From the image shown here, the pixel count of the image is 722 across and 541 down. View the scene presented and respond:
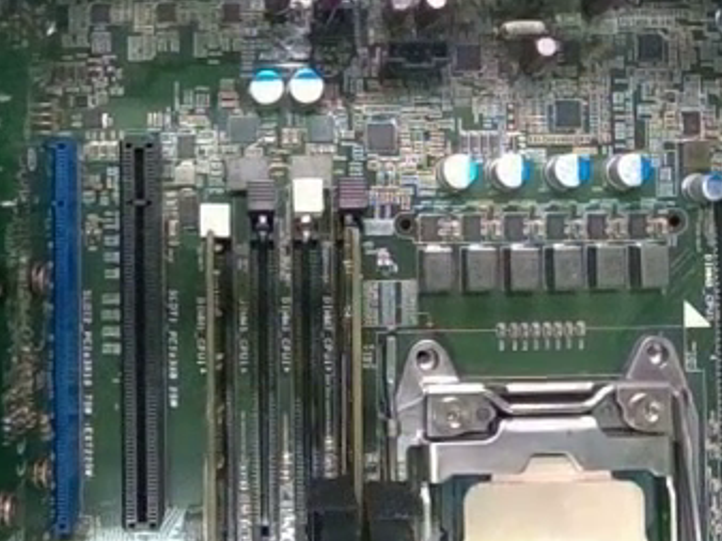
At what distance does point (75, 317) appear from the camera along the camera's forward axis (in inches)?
7.84

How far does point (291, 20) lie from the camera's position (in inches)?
7.94

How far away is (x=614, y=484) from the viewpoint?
207 millimetres

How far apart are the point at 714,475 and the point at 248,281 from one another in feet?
0.404

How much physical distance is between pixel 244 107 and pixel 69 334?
2.67 inches

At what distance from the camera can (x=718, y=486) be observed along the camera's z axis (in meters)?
0.217

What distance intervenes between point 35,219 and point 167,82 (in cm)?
4.9

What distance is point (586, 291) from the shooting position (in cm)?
21.1

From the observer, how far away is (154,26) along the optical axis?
0.654ft

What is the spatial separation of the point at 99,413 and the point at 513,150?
11.9 centimetres

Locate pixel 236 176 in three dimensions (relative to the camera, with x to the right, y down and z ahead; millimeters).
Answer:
(-30, -23, 202)

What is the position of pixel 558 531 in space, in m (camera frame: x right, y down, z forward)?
(0.046, 0.060, 0.206)

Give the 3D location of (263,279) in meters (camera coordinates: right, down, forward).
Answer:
(-0.023, 0.002, 0.202)

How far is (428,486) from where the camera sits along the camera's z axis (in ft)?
0.676

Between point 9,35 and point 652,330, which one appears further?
point 652,330

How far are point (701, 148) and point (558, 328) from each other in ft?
0.185

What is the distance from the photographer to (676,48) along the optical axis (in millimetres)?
211

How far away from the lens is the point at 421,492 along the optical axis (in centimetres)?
20.6

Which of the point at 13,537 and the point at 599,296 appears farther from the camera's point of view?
the point at 599,296

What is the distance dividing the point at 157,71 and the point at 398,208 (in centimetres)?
6.7
